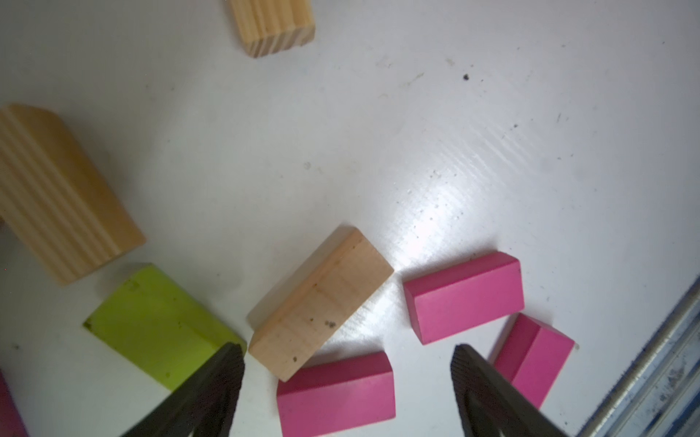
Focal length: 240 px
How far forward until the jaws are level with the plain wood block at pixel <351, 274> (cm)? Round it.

Approximately 3 cm.

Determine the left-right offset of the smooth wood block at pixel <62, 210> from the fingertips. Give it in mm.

Left 107 mm.

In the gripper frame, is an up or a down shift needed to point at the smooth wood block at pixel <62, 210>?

Up.

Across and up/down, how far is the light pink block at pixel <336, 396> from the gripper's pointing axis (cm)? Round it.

Left 1 cm and down 4 cm.

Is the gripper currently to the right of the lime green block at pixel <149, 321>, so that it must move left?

Yes.

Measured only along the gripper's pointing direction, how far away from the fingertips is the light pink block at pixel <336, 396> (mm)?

Approximately 7 mm.

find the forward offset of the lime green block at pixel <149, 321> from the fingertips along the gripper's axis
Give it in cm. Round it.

Approximately 1 cm.

